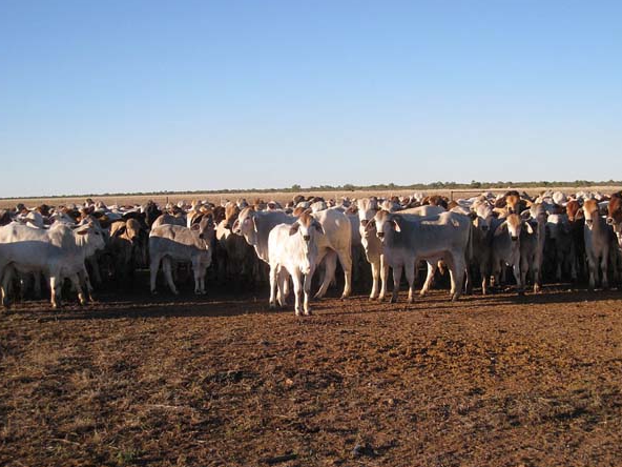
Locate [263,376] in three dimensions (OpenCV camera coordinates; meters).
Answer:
(-0.65, 1.94, 9.58)

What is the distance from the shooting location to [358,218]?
19793 mm

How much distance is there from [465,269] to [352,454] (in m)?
11.0

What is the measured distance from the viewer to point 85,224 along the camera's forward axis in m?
17.0

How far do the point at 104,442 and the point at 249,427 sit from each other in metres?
1.53

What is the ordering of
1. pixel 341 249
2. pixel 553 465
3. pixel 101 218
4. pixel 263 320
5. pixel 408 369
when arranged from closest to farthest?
pixel 553 465
pixel 408 369
pixel 263 320
pixel 341 249
pixel 101 218

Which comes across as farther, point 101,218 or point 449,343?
point 101,218

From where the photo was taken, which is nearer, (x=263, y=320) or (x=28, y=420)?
(x=28, y=420)

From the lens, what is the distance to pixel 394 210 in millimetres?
20478

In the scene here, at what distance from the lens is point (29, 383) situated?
9183 mm

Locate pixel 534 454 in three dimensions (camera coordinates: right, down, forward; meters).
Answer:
(2.21, 2.19, 6.93)

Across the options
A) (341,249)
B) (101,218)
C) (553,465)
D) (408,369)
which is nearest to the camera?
(553,465)

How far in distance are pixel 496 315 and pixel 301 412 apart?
279 inches

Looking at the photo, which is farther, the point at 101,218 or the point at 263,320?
the point at 101,218

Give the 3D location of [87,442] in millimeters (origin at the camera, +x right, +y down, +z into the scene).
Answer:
(-2299, 2148, 7231)

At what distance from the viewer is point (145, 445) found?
7183 millimetres

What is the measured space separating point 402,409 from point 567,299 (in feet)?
30.6

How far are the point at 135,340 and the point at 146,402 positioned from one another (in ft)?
11.6

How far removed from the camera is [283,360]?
34.1ft

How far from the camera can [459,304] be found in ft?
51.4

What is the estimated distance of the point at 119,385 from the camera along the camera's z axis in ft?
29.8

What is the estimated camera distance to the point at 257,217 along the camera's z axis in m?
18.2

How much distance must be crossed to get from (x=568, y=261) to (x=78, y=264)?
42.7 feet
